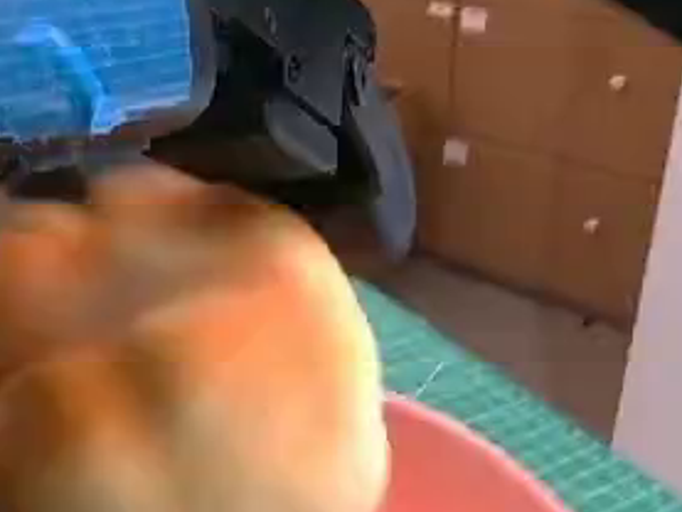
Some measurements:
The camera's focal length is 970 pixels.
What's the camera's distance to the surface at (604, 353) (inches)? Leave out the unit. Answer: 70.0
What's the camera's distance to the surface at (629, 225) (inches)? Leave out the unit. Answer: 70.1
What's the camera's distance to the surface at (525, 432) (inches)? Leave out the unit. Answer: 16.3
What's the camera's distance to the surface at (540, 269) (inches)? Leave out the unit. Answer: 75.5
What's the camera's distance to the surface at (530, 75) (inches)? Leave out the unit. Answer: 70.7
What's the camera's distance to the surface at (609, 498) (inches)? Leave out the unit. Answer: 14.9
